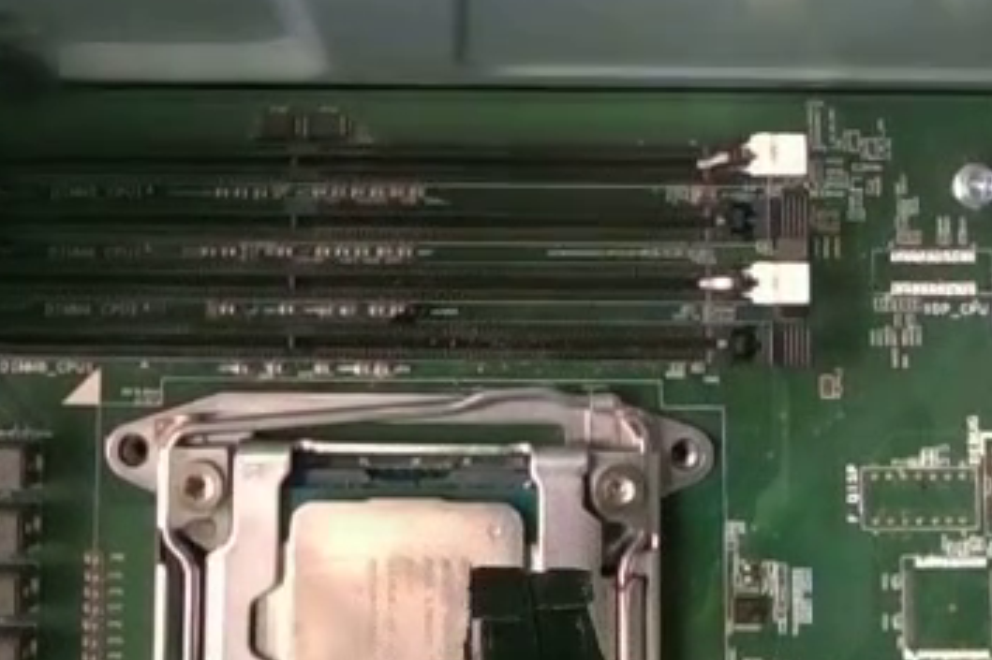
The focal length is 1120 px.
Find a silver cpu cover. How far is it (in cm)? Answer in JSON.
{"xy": [316, 549], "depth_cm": 18.1}
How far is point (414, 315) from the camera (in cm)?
19.1
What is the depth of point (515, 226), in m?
0.19
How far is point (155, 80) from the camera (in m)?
0.20
